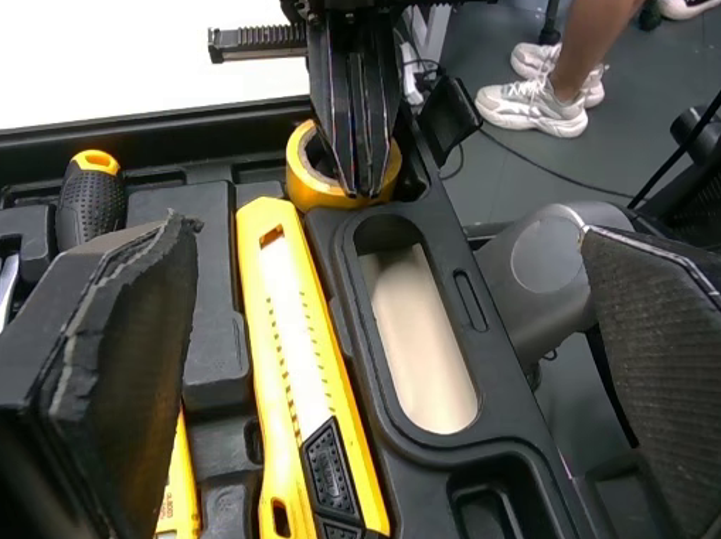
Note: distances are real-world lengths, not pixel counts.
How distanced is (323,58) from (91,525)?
0.631 feet

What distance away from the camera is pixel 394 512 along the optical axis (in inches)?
6.50

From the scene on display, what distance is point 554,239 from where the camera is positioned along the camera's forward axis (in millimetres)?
401

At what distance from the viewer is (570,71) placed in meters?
1.253

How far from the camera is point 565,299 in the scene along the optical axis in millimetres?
381

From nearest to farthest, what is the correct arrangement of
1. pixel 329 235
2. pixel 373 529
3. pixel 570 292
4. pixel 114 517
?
pixel 114 517 → pixel 373 529 → pixel 329 235 → pixel 570 292

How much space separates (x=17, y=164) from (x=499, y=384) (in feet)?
0.726

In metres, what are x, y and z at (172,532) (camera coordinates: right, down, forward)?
(-0.056, 0.078, 0.163)

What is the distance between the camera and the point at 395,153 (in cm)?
24.2

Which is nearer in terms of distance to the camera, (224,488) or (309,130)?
(224,488)

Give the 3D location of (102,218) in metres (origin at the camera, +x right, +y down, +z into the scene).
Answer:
(-0.104, -0.021, 0.224)

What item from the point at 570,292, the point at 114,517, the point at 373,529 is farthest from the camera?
the point at 570,292

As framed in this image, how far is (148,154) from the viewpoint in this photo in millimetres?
253

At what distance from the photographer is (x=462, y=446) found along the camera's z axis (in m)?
0.173

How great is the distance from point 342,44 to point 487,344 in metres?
0.129

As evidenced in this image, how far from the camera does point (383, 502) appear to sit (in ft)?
0.549

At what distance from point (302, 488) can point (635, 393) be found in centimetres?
11.4

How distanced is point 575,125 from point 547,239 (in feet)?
3.490

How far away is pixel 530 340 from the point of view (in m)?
0.409

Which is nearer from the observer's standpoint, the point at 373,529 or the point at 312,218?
the point at 373,529

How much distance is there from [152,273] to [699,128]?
1.939ft

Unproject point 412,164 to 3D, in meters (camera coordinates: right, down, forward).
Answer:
(0.023, -0.045, 0.243)

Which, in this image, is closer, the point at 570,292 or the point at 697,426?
the point at 697,426
